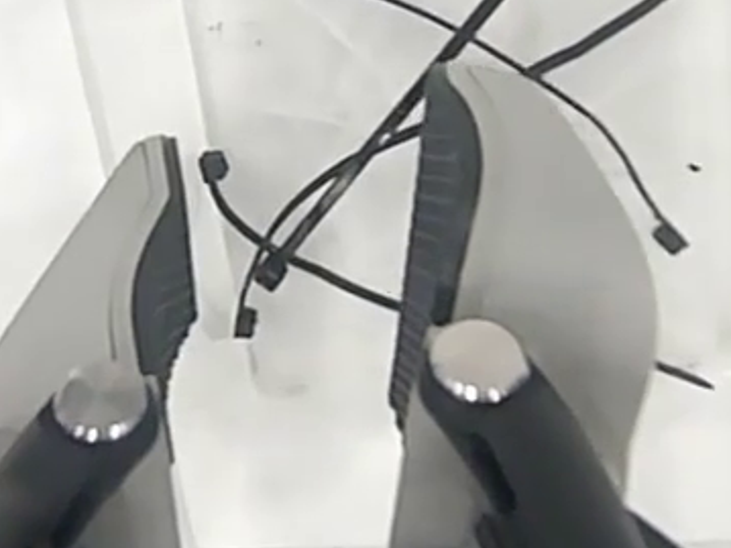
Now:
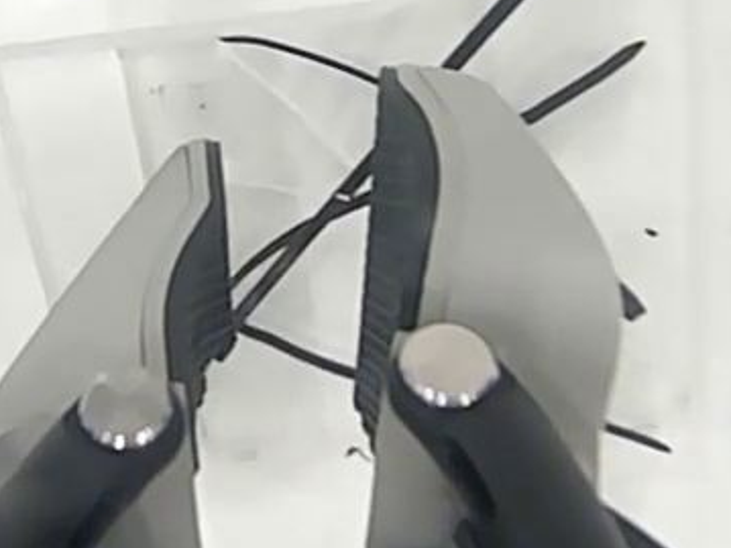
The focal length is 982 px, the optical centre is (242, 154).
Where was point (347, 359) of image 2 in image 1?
[395, 300]
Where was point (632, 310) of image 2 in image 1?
[675, 245]
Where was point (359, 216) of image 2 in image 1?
[408, 150]
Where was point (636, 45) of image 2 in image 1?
out of view
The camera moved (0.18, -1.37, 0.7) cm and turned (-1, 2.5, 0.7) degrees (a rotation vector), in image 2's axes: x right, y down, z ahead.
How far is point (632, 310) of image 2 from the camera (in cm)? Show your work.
Match in image 1: (675, 245)
Lens distortion: small
Without the rotation = (675, 245) rotated by (1, -2.5, -0.7) degrees = (625, 221)
Disparity in y = 221 - 310 = -89 px
Pixels from centre = 221 - 154 = 67 px
Depth = (focal length * move down - pixels from centre * move ahead) / disparity = (982 * (-1.37) - 67 * 0.7) / (-89) = (-1345.34 - 46.9) / (-89) = -1392.24 / (-89) = 15.6 cm
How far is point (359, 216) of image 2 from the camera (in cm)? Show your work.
Match in image 1: (408, 150)
Lens distortion: small
Without the rotation = (408, 150) rotated by (1, -2.5, -0.7) degrees = (364, 131)
Disparity in y = 131 - 216 = -85 px
Pixels from centre = 131 - 154 = -23 px
Depth = (focal length * move down - pixels from centre * move ahead) / disparity = (982 * (-1.37) - (-23) * 0.7) / (-85) = (-1345.34 - (-16.1)) / (-85) = -1329.24 / (-85) = 15.6 cm
